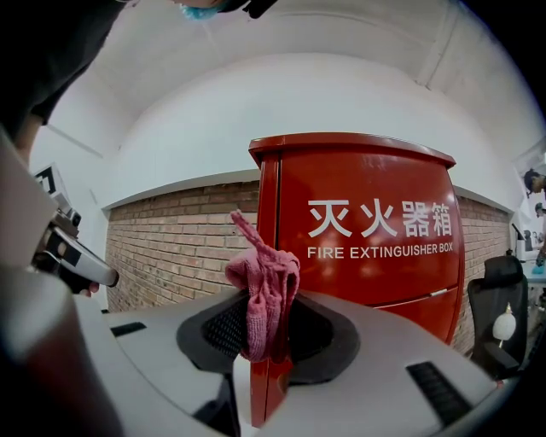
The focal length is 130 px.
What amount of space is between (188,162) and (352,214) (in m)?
0.76

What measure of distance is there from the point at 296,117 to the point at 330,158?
0.57 m

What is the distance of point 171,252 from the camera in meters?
0.67

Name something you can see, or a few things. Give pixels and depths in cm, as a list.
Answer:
- cloth (265,291): 8.1 cm

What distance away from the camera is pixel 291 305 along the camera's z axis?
0.08 m

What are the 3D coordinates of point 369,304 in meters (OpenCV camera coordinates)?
(0.108, 0.086, 0.107)

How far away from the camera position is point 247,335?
0.08 m

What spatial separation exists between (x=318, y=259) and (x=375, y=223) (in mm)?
77

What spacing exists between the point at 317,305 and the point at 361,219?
0.11 m

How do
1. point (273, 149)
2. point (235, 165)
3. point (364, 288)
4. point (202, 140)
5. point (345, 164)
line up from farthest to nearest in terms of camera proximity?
point (202, 140), point (235, 165), point (273, 149), point (345, 164), point (364, 288)

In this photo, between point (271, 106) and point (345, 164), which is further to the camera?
point (271, 106)

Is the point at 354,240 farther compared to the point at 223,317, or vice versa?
the point at 354,240

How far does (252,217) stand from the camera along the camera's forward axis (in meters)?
0.61

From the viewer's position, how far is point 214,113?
61.6 centimetres

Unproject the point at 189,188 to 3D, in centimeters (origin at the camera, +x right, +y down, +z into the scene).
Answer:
(-45.5, -21.1, 64.8)

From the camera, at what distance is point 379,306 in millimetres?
103

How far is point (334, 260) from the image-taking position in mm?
125

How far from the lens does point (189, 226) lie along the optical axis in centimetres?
67.0
